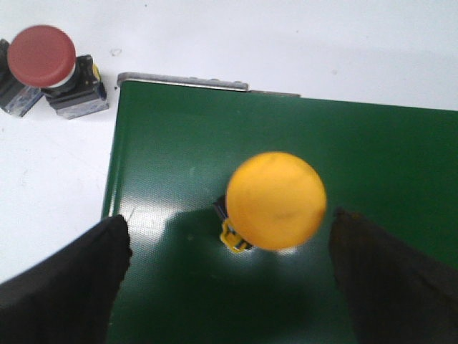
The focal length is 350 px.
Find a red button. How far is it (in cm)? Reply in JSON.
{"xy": [41, 55], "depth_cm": 20.6}
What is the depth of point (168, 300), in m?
0.193
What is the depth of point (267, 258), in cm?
19.9
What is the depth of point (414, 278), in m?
0.077
